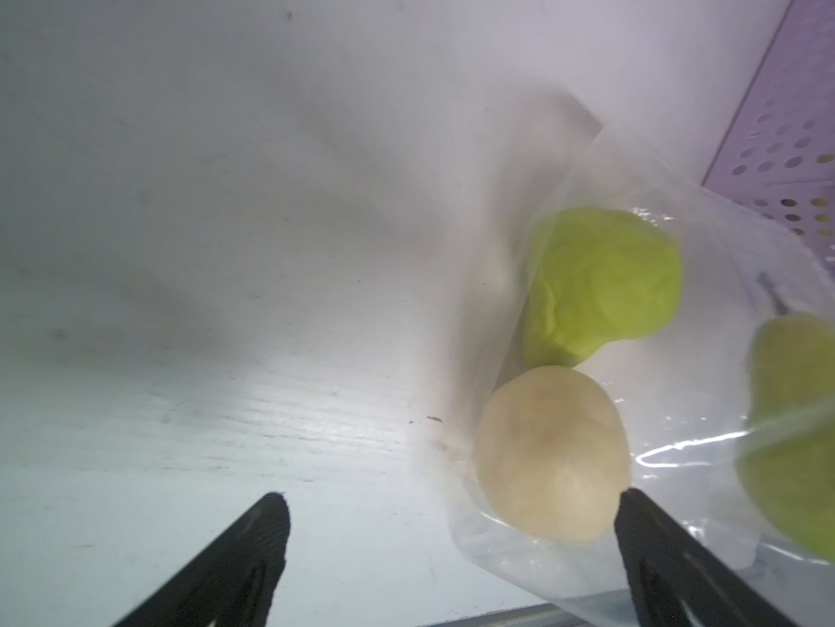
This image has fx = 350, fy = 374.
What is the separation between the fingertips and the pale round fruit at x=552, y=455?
59 mm
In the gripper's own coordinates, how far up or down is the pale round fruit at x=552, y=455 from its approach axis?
24 mm down
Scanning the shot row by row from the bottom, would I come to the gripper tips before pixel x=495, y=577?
no
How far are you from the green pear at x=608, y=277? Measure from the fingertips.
107 mm
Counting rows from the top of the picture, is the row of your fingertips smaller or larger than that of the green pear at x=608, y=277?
larger
